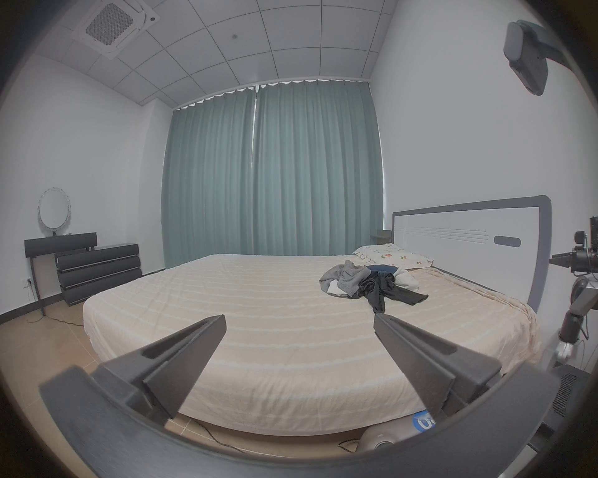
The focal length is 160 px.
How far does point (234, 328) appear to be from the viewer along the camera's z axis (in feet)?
1.521

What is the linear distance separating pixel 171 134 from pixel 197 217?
1.666 m

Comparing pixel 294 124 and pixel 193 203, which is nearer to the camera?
pixel 294 124

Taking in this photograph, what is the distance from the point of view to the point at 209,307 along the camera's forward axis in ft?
1.885

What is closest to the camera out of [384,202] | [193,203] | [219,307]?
[219,307]

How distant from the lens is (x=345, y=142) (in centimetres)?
185.1

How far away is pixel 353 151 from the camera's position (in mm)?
1856

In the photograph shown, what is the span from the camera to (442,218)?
2.815ft

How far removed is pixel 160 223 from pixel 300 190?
7.566 ft

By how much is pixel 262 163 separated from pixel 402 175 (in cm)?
164.2

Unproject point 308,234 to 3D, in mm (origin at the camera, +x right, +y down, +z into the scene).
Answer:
(130, -55, 1985)

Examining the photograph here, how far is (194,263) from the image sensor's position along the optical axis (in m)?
1.274

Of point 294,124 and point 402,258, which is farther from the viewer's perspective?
point 294,124

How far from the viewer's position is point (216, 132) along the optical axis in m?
1.965

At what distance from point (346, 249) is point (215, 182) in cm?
198.7

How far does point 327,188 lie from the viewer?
75.51 inches

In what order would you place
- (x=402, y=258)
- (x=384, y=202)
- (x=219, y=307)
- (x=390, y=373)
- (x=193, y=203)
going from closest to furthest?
1. (x=390, y=373)
2. (x=219, y=307)
3. (x=402, y=258)
4. (x=384, y=202)
5. (x=193, y=203)

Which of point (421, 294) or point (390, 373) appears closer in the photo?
point (390, 373)

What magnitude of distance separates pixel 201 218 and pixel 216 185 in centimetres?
52.6

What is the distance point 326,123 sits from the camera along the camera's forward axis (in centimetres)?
184.0

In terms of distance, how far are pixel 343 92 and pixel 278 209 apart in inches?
77.17

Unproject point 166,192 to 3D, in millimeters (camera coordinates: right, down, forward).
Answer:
(-2118, -739, 2106)

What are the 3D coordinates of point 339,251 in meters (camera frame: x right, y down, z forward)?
(0.508, 0.166, 1.978)
